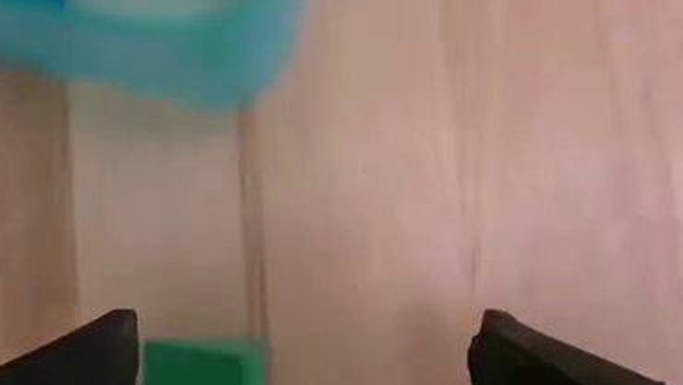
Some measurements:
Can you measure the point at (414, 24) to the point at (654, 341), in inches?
3.6
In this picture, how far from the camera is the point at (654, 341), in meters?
0.145
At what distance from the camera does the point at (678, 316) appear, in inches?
5.7
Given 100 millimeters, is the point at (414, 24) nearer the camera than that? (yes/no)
no
